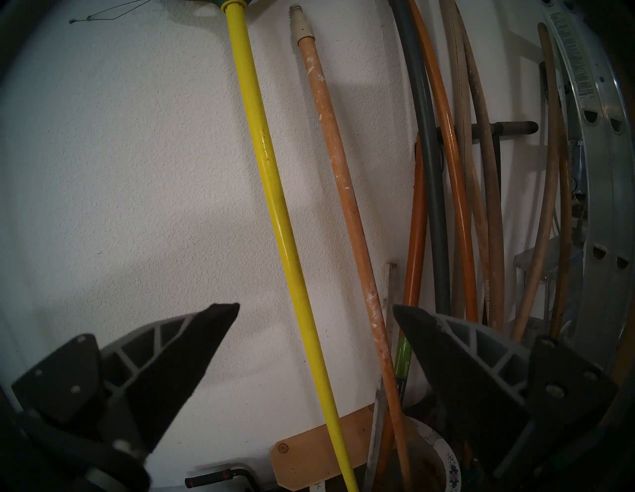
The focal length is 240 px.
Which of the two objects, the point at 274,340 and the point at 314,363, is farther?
the point at 274,340

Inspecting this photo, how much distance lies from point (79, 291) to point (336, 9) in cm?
64.3

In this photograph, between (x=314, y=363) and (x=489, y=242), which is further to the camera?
(x=489, y=242)

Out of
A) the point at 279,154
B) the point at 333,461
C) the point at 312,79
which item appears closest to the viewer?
the point at 312,79

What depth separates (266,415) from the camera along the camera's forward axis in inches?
21.01

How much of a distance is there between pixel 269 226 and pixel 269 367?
305 millimetres

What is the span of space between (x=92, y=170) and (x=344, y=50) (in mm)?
445

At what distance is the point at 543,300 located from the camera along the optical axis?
24.46 inches

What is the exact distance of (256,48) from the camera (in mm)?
330

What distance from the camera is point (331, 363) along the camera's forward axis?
553mm

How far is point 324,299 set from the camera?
0.495m

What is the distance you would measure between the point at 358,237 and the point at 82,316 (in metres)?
0.486

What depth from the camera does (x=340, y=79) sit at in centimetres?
38.7

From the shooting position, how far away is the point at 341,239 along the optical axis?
471 millimetres

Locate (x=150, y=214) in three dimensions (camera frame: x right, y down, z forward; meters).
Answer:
(-0.252, -0.046, 0.346)

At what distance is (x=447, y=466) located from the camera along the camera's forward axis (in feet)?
1.525

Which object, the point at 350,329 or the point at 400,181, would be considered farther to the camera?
the point at 350,329

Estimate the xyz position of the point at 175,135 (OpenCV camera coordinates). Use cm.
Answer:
(-20.5, -16.1, 32.9)

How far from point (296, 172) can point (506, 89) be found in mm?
612

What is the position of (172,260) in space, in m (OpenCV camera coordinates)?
(-0.233, 0.026, 0.375)

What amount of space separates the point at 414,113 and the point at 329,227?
0.926 ft

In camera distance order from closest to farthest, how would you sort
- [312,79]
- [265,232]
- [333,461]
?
[312,79], [265,232], [333,461]

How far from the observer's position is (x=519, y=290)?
0.713 meters
